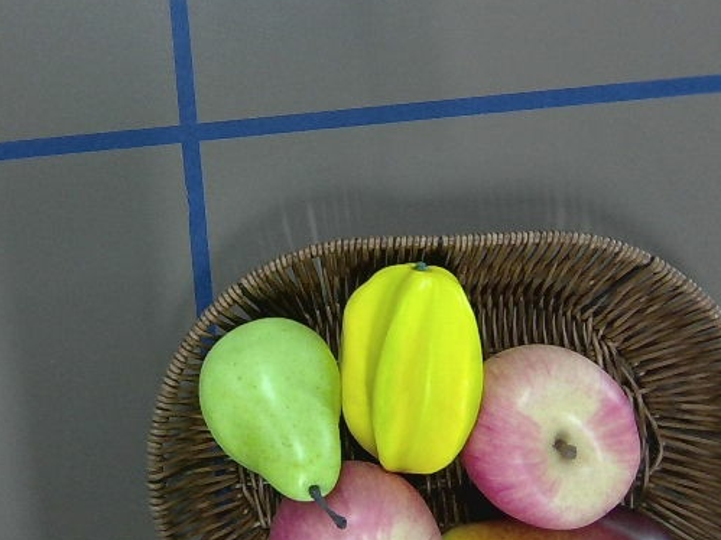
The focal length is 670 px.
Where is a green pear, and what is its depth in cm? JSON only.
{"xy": [270, 407], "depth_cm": 30.0}
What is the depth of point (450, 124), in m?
0.381
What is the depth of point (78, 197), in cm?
38.3
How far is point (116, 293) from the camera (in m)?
0.382
